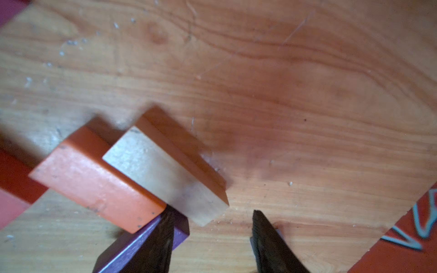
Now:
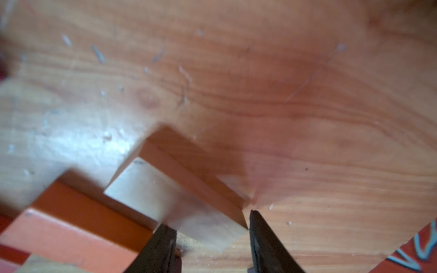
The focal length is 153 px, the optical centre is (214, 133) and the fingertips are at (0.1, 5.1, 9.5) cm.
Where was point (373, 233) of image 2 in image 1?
[373, 200]
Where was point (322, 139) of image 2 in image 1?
[318, 86]
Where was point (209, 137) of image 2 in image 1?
[213, 78]
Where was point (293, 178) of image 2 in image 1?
[292, 130]
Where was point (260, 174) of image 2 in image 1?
[260, 124]
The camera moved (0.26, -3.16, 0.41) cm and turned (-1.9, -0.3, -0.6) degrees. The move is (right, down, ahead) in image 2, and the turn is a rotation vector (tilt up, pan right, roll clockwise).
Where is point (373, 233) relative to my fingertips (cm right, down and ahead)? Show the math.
Same point in image 1: (373, 200)
Lens distortion: small
With the camera's turn undone = (373, 200) rotated by (1.9, 0.3, 0.6) degrees = (372, 196)
Disparity in y = 196 - 233 = -37 px
Pixels from centre = 196 - 133 = 63 px
Depth = (focal length * move down - pixels from centre * move ahead) / disparity = (153 * (-3.16) - 63 * 0.41) / (-37) = (-483.48 - 25.83) / (-37) = -509.31 / (-37) = 13.8 cm
Right of the camera ~ 14.4 cm
Down from the camera ~ 8.4 cm
From the fingertips = (right, down, depth) - fingertips = (14.4, 8.4, 13.8) - (0.1, 5.1, 9.5) = (14.3, 3.3, 4.3) cm
Between the fingers? no
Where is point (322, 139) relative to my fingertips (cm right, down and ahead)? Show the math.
Same point in image 1: (318, 86)
Lens distortion: small, but non-square pixels can throw off triangulation
Depth by eye ~ 8.7 cm
Right of the camera = (x - centre x) * depth / focal length = (322 - 214) * 8.7 / 153 = 6.1 cm
Down from the camera = (y - centre y) * depth / focal length = (139 - 133) * 8.7 / 153 = 0.3 cm
From the fingertips = (right, down, depth) - fingertips = (6.1, 0.3, 8.7) - (0.1, 5.1, 9.5) = (6.0, -4.8, -0.8) cm
Between the fingers? no
